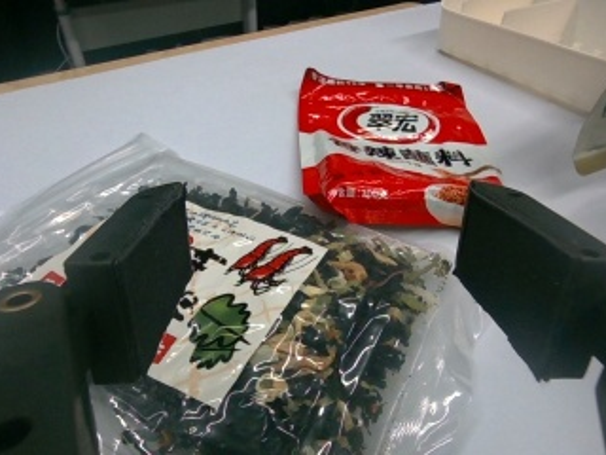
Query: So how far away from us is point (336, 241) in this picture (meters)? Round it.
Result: 0.23 meters
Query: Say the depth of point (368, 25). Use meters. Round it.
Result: 0.57 meters
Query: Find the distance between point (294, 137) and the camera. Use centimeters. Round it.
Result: 34 centimeters
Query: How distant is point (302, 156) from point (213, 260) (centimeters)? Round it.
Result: 13 centimeters
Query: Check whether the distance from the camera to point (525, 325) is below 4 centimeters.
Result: No
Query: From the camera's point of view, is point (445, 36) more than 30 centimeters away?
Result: Yes
